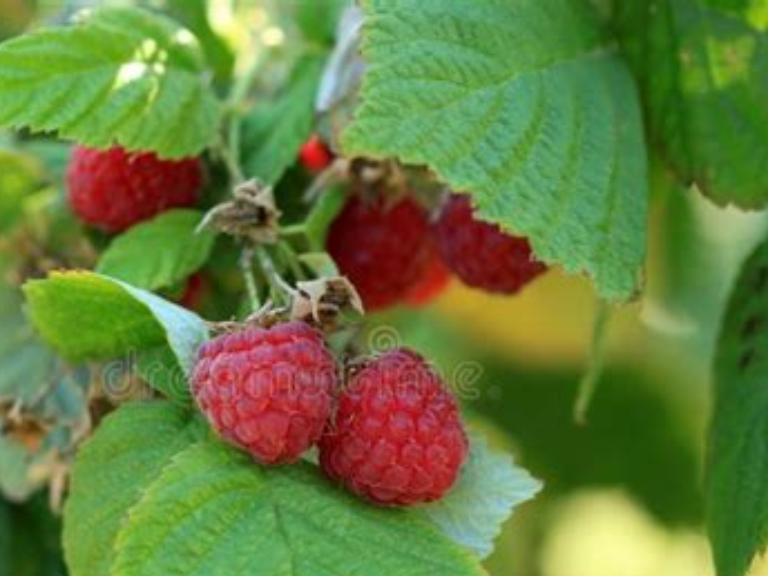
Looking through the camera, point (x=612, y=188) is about 37.1cm away.
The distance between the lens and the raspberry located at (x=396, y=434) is 34.2cm.
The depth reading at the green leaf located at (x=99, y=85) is 36.9cm.
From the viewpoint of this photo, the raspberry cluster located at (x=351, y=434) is 34.6cm away.
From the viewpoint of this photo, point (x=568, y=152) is 36.8cm away.
